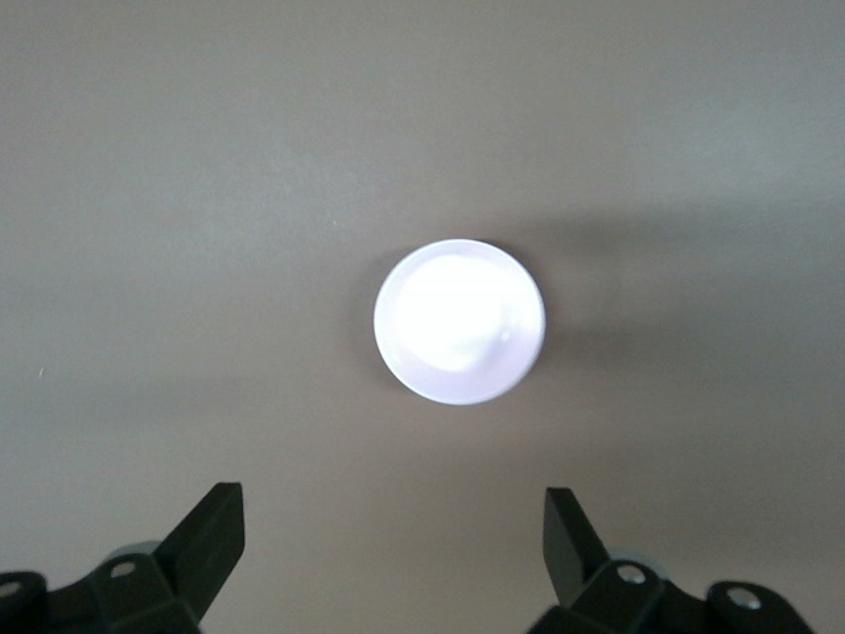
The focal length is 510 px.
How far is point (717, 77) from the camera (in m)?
0.36
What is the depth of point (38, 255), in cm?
40.2
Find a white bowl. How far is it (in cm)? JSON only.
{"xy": [458, 320], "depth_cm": 38.5}
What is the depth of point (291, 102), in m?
0.37
